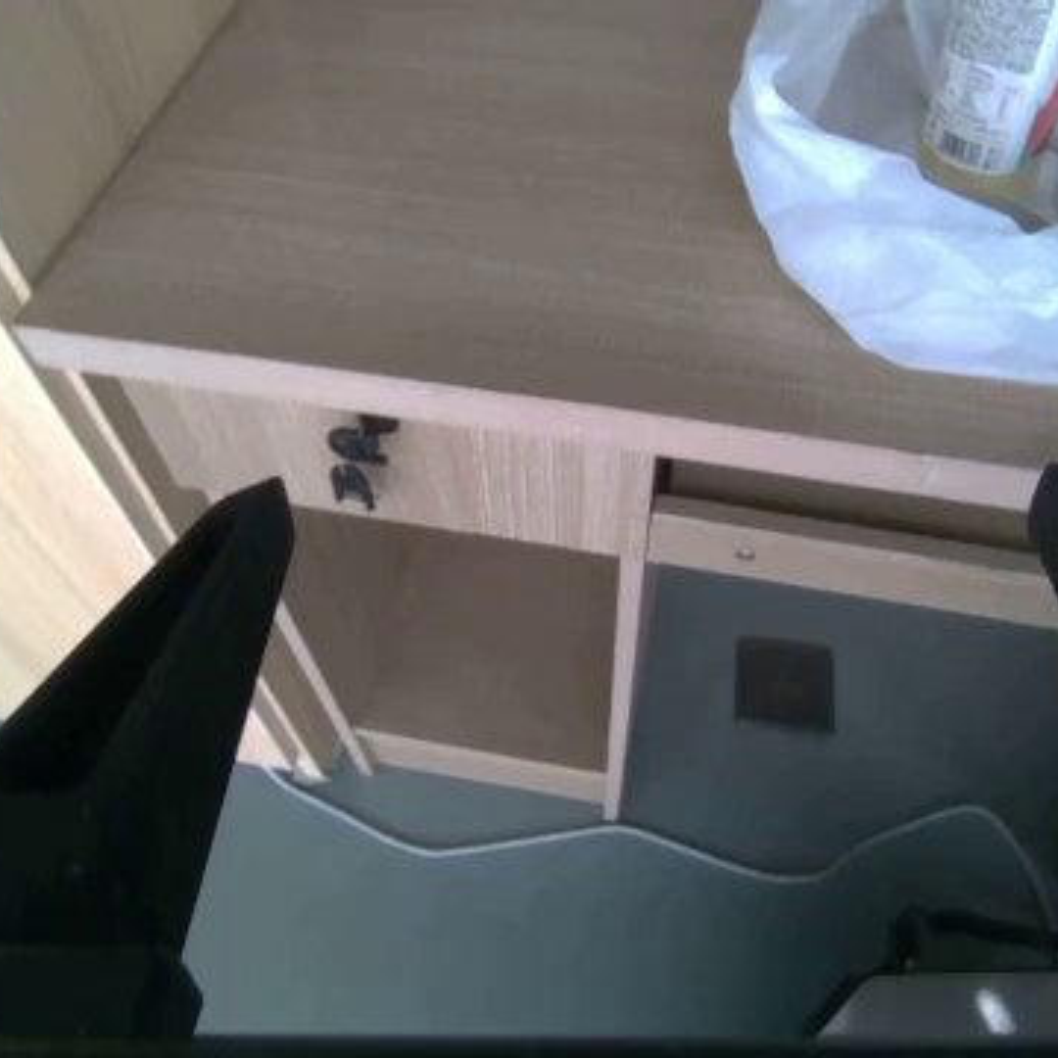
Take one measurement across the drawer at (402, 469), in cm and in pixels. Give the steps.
Actual span: about 28.6 cm
Edges: (147, 431), (641, 506)
Span in the image = sqrt((641 - 147)^2 + (506 - 431)^2) = 500 px
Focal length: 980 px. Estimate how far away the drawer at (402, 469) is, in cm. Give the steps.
Distance = focal length * actual span / span in the image = 980 * 28.6 / 500 = 56.1 cm
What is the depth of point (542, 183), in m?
0.533
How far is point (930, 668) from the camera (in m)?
1.175
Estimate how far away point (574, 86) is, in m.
0.586
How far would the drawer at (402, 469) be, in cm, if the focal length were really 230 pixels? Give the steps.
Distance = focal length * actual span / span in the image = 230 * 28.6 / 500 = 13.2 cm
